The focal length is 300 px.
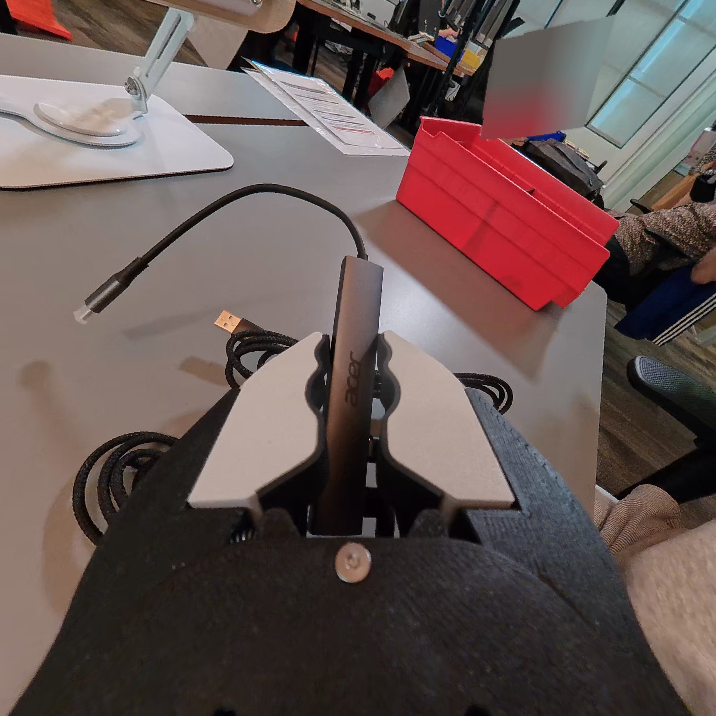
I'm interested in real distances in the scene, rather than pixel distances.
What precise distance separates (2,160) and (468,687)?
0.385 meters

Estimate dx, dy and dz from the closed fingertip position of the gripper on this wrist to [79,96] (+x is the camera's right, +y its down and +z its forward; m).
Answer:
(-0.281, -0.257, 0.161)

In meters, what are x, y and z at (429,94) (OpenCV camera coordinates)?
(0.809, -2.981, 3.404)

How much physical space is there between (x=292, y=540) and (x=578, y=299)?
595 millimetres

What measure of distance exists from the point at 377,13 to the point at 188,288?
602.1 cm

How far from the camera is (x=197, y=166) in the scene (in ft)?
1.026

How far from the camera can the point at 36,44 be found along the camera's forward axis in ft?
1.120

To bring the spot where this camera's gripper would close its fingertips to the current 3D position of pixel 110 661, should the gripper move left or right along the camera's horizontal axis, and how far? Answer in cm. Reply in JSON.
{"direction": "left", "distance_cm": 3.2}

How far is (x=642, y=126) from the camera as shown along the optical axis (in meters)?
4.477

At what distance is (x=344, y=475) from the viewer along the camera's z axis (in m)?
0.119

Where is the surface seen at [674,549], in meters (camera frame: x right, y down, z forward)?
(0.246, 0.149, 0.234)

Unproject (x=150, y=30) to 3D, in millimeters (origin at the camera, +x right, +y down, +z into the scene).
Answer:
(-1707, -2703, 2475)

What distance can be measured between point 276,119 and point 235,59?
2.346 meters

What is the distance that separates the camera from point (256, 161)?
1.221 feet

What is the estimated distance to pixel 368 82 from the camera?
8.908 feet

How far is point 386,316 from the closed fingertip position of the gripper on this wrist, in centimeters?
15.2

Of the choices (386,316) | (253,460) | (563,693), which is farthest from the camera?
(386,316)

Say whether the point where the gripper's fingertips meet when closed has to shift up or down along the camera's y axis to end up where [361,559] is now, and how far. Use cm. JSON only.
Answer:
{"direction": "down", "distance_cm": 4.4}

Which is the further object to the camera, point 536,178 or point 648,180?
point 648,180

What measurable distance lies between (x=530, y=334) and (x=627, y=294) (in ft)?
4.618

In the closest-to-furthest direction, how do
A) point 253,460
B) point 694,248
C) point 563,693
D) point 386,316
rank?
point 563,693, point 253,460, point 386,316, point 694,248

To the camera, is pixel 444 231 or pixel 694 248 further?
pixel 694 248

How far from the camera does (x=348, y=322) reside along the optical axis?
0.449 ft

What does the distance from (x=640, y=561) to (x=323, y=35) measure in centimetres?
267.7

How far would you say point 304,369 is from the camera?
0.102 meters

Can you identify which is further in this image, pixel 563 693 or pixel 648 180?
pixel 648 180

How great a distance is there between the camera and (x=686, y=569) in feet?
0.721
